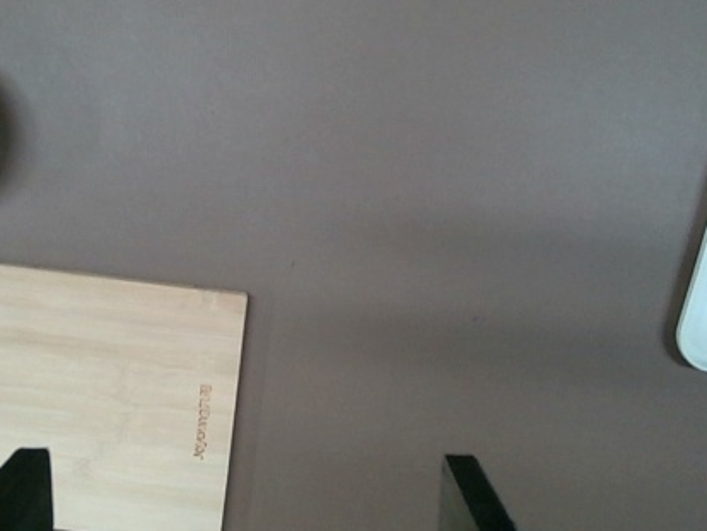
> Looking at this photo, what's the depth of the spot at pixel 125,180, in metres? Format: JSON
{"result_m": 0.549}
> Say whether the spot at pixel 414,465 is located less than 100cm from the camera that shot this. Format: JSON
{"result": true}
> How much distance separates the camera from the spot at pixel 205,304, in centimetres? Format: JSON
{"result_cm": 56.0}
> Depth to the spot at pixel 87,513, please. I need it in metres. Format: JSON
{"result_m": 0.585}
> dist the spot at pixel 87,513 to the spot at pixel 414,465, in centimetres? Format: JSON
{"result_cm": 29.9}
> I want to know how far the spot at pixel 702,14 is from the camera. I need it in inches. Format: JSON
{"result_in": 22.5}
